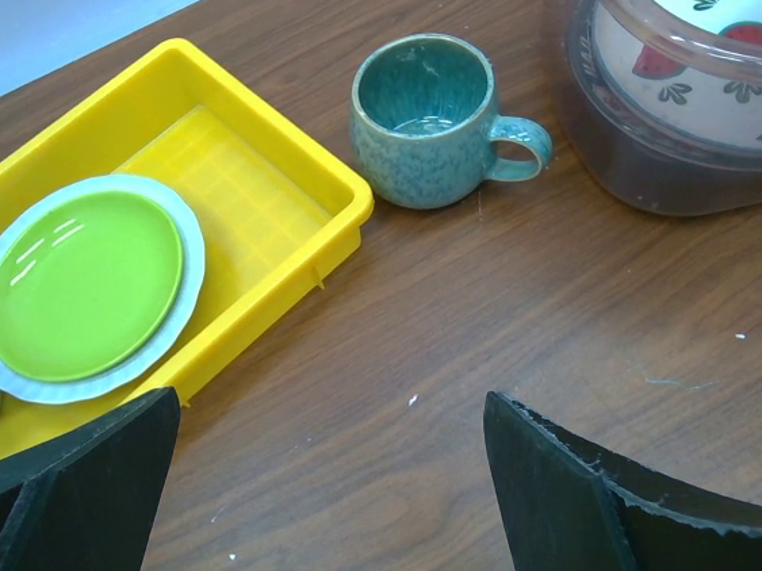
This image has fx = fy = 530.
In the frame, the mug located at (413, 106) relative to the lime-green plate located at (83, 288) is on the right.
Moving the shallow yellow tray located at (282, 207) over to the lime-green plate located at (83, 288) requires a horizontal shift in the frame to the left.
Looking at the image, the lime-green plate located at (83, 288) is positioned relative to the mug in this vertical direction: down.
